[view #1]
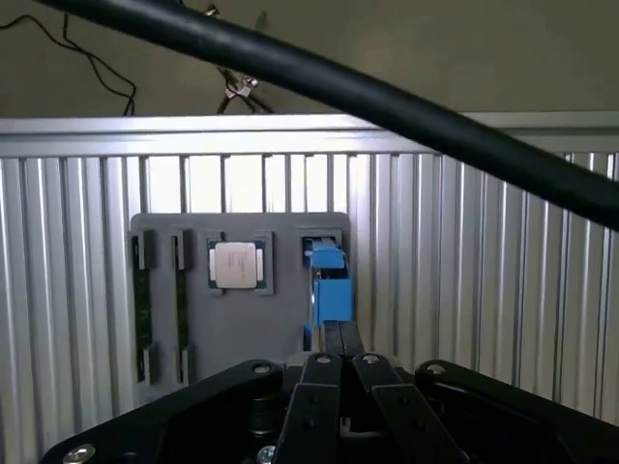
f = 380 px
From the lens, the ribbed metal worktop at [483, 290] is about 36 cm away.
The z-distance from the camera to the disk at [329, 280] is 20 cm.
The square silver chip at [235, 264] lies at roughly 34 cm from the camera.
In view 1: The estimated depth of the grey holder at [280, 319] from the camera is 36 cm.
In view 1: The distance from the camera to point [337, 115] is 35 cm.
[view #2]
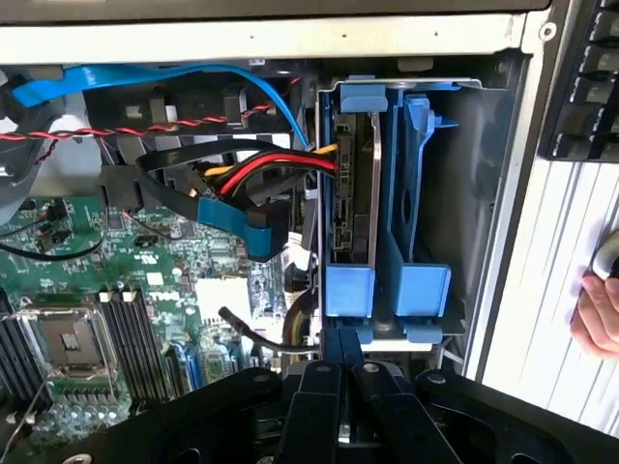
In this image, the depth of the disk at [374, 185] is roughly 16 cm.
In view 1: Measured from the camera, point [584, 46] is 115 cm away.
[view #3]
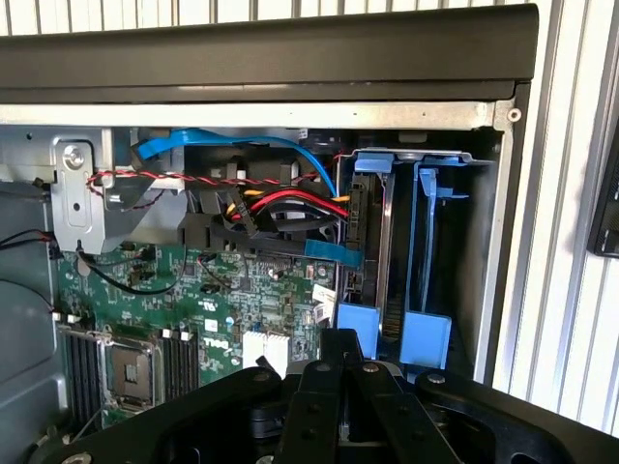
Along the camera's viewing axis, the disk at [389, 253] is 19 cm out.
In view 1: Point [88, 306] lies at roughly 37 cm from the camera.
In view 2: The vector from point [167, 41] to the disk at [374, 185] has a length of 9 cm.
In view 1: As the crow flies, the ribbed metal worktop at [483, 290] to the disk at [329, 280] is 23 cm.
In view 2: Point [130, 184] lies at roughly 22 cm from the camera.
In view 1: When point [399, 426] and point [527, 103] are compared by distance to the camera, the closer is point [399, 426].
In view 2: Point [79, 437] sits 42 cm from the camera.
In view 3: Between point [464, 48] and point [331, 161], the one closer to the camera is point [464, 48].
